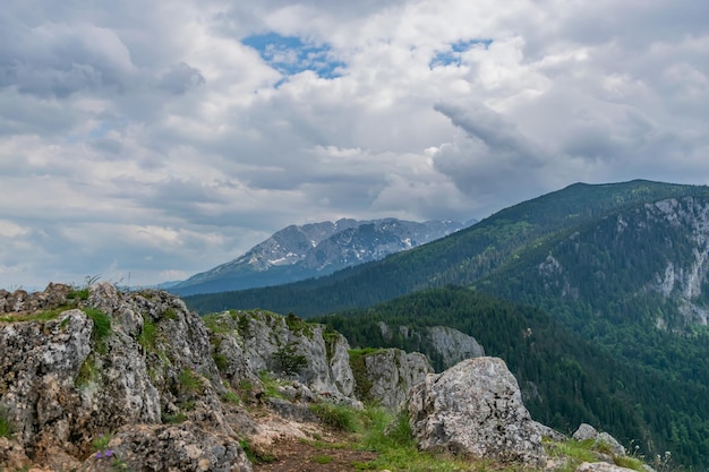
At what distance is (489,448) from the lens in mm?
15969

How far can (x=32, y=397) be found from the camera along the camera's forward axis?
12.2 m

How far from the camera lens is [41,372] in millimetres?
12539

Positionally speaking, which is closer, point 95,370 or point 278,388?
point 95,370

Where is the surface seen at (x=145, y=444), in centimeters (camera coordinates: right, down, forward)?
(-473, 472, 1153)

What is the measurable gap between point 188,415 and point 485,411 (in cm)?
959

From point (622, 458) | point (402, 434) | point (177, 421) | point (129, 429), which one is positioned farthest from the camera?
point (622, 458)

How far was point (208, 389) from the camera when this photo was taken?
17.8 metres

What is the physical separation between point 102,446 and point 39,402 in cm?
193

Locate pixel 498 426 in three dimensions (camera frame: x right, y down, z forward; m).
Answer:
(4.72, 6.22, 16.66)

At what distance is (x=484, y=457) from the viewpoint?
15617 mm

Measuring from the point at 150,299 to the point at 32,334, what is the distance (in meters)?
9.49

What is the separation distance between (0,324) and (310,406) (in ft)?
42.7

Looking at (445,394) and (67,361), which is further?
(445,394)

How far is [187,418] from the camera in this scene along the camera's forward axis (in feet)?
50.6

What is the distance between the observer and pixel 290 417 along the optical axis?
2159 cm

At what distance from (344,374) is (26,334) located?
64.5 meters

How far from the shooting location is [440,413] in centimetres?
1717

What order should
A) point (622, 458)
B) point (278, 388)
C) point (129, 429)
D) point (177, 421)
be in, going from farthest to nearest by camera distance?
1. point (278, 388)
2. point (622, 458)
3. point (177, 421)
4. point (129, 429)

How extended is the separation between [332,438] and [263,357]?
134 ft

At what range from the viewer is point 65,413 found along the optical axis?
12.4 meters

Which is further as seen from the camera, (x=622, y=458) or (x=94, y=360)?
(x=622, y=458)

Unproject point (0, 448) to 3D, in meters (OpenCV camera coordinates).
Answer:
(-7.60, 4.57, 10.94)
